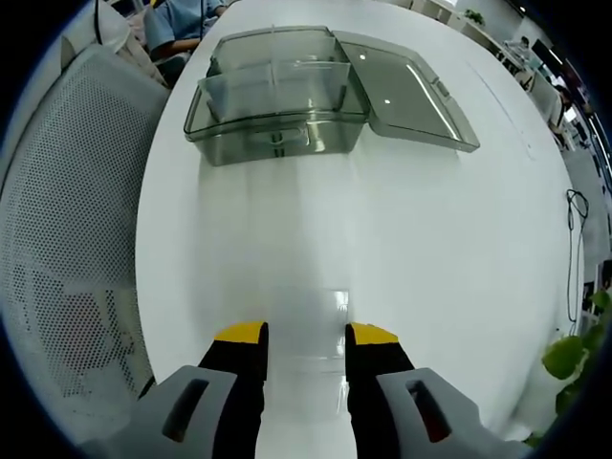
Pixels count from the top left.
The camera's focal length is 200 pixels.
Q: Need depth of pixel x=438, y=288 from the camera. Answer in inches. Digits only.
A: 5.0
Q: Pixel x=352, y=314 or the box at x=273, y=100: which one is farther away from the camera?
A: box at x=273, y=100
Q: Find the distance between pixel x=338, y=95 and the camera. Answer in inches. Digits only.
A: 5.4
Q: If you measured straight from pixel x=151, y=133 to the box at x=273, y=100 with a ruler, what would you get, in inches? Digits only.
A: 5.8
Q: Quick one: depth of pixel x=421, y=297, in inches? Digits only.
A: 4.9
Q: Relative to pixel x=164, y=283, how far back does pixel x=151, y=133 sit, in inches? Digits only.
A: 1.4
Q: Can you measure pixel x=352, y=314 to pixel x=164, y=283, in inches? Digits only.
A: 5.4
